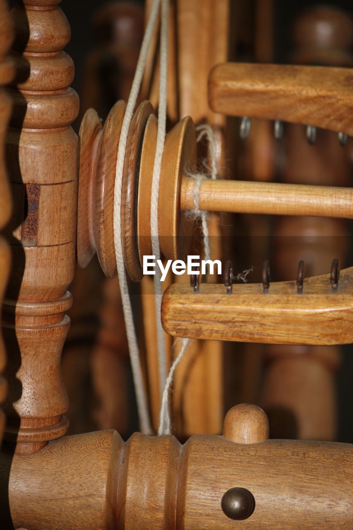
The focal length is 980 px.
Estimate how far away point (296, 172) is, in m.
0.784
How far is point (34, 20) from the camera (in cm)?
45.6
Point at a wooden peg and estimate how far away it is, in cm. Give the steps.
Pixel: (246, 424)
Opposite edges: (223, 423), (268, 426)
Size in pixels = √((268 − 223)² + (426 − 423)²) = 45 px
Real size ≈ 2.2 cm
Depth = focal length × real size ÷ size in pixels = 980 × 2.2 ÷ 45 = 47.9 cm
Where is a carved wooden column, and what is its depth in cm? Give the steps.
Pixel: (312, 245)
Opposite edges: (299, 435), (322, 6)
Size in pixels = √((322 − 299)² + (435 − 6)²) = 430 px
Real size ≈ 33.6 cm
Depth = focal length × real size ÷ size in pixels = 980 × 33.6 ÷ 430 = 76.6 cm
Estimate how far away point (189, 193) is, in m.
0.501
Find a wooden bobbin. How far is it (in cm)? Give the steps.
Pixel: (131, 189)
Opposite edges: (130, 276), (144, 101)
Size in pixels = √((144 − 130)² + (276 − 101)²) = 176 px
Real size ≈ 8.9 cm
Depth = focal length × real size ÷ size in pixels = 980 × 8.9 ÷ 176 = 49.6 cm
